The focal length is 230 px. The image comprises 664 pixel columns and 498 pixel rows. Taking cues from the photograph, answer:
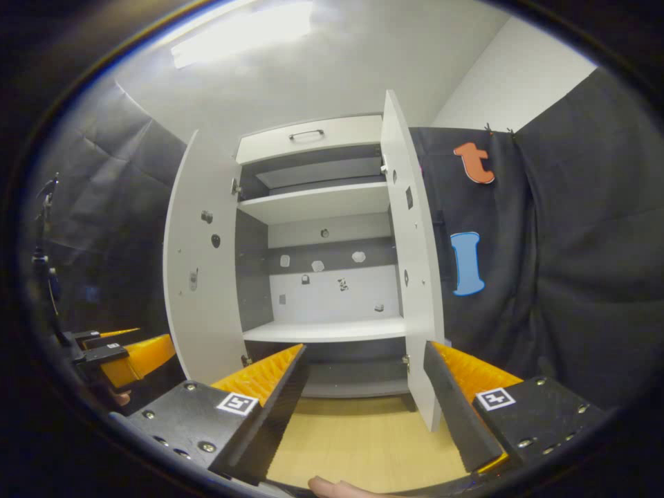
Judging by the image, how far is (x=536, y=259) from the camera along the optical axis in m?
0.721

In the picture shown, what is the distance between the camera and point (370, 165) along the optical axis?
0.759m

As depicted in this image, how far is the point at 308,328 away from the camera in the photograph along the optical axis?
2.287 feet

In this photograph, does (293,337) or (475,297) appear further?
(475,297)

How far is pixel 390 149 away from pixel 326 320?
696 millimetres

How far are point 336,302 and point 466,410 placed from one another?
2.556 feet

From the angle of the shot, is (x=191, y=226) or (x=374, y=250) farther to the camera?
(x=374, y=250)

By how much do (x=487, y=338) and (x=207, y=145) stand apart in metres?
1.385

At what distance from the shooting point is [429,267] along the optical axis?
31.0cm

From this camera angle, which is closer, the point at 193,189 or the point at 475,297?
the point at 193,189

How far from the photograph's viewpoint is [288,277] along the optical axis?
2.813 feet

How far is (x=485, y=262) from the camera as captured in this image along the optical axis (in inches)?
32.02

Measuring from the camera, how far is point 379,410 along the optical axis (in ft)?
1.843

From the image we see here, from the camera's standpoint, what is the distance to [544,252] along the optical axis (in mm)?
674

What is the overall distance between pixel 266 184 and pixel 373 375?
942mm

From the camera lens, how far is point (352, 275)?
0.828 meters

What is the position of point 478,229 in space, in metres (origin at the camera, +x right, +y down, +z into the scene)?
(0.656, -0.107, 0.837)

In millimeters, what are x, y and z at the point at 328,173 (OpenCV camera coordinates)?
(-21, -329, 816)

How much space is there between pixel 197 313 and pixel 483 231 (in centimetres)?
111.4

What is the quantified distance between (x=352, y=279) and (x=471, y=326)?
0.602 m

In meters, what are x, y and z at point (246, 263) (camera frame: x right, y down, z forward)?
(-0.293, 0.052, 0.716)
